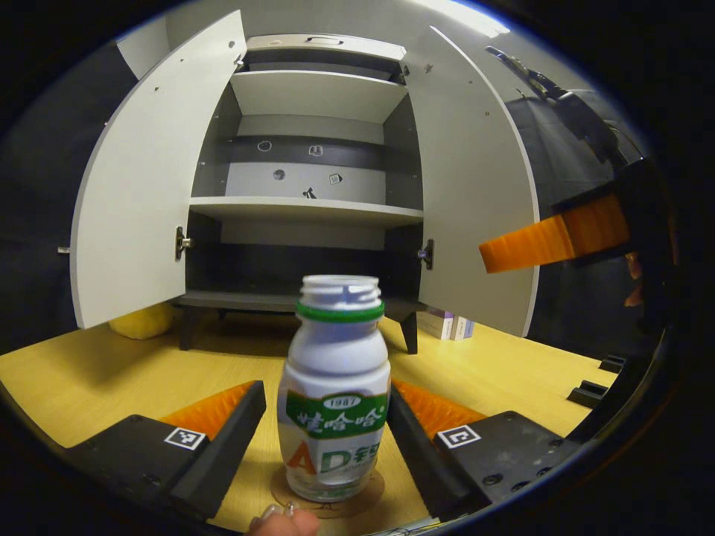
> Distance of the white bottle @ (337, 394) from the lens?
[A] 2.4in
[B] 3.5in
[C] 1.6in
B
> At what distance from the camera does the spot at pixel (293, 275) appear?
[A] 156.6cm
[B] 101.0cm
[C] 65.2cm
C
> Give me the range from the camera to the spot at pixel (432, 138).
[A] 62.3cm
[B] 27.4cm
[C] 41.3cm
C
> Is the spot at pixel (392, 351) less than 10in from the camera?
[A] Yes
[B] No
B
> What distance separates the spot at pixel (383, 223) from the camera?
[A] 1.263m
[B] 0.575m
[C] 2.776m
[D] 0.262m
B
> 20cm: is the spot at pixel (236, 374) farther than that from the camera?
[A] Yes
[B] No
A
